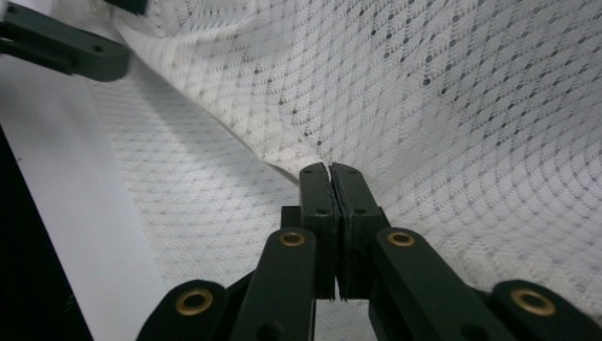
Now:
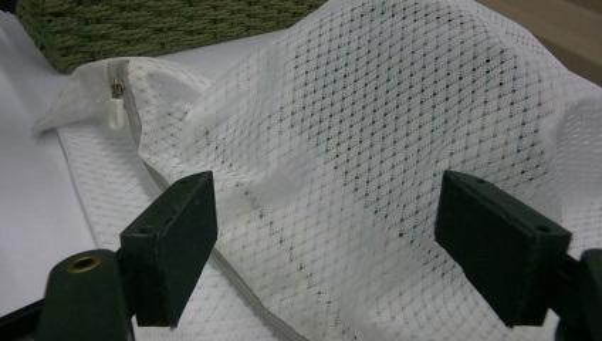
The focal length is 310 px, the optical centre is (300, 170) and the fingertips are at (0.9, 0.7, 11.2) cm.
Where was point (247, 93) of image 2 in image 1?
out of view
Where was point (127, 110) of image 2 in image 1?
out of view
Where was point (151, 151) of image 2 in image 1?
[130, 25]
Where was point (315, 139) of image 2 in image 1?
out of view
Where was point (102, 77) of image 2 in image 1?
out of view
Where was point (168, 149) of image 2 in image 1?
[153, 24]
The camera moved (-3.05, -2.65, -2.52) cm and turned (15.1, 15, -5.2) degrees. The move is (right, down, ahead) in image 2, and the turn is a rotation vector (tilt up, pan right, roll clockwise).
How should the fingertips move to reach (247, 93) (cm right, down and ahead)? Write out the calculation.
Match in image 1: out of view, so can't triangulate
Depth by eye ≈ 18.2 cm
Right of the camera = (x − centre x) × depth / focal length = (247 − 300) × 18.2 / 310 = -3.1 cm
Down from the camera = (y − centre y) × depth / focal length = (93 − 170) × 18.2 / 310 = -4.5 cm
From the fingertips = (right, down, depth) − fingertips = (-3.1, -4.5, 18.2) − (0.9, 0.7, 11.2) = (-4.0, -5.2, 7.0) cm
Would the fingertips close on that exact spot? no
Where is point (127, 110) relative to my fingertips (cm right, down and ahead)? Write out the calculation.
Match in image 1: out of view, so can't triangulate
Depth by eye ≈ 17.8 cm
Right of the camera = (x − centre x) × depth / focal length = (127 − 300) × 17.8 / 310 = -9.9 cm
Down from the camera = (y − centre y) × depth / focal length = (110 − 170) × 17.8 / 310 = -3.4 cm
From the fingertips = (right, down, depth) − fingertips = (-9.9, -3.4, 17.8) − (0.9, 0.7, 11.2) = (-10.8, -4.1, 6.6) cm
Would the fingertips close on that exact spot? no
